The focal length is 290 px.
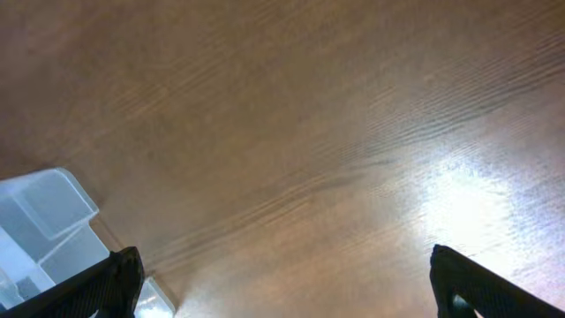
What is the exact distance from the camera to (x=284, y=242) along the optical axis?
13.35 inches

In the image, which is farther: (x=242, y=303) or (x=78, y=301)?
(x=242, y=303)

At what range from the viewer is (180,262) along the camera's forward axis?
35.3cm

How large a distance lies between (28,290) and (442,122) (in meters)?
0.548

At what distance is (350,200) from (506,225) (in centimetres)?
18.0

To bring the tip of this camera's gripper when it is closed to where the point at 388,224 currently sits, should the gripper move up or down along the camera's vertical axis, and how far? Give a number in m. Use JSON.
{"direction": "down", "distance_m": 0.042}

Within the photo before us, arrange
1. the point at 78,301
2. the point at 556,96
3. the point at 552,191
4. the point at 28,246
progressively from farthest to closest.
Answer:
the point at 28,246, the point at 552,191, the point at 556,96, the point at 78,301

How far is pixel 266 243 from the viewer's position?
34.1cm

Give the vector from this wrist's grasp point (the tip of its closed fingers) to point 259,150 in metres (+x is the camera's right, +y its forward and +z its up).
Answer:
(-0.021, 0.216, 0.043)

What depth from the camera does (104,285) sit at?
3.08 inches

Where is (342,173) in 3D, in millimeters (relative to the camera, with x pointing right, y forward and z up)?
(68, 313, -17)

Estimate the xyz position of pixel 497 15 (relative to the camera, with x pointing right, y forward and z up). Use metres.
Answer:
(0.203, 0.265, 0.133)

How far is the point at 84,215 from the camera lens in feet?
1.122

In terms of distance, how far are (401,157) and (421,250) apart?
0.387 ft

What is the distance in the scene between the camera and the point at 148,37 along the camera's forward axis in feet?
0.937

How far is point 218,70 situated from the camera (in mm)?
291

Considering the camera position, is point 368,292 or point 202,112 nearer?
point 202,112

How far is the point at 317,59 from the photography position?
0.929 ft

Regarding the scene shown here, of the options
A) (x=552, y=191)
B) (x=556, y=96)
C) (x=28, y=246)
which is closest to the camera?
(x=556, y=96)

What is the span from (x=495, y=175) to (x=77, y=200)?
0.475 m

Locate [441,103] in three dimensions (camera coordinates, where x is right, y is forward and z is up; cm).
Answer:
(16.4, 28.8, 5.5)

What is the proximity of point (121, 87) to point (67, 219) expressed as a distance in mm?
180

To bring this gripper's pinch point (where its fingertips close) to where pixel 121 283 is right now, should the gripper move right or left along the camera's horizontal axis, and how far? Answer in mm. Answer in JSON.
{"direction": "left", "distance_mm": 47}

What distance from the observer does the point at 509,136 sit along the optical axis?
0.294 metres

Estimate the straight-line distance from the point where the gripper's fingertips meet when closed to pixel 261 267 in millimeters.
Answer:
274

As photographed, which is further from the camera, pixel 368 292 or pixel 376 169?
pixel 368 292

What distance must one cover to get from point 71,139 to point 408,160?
372 mm
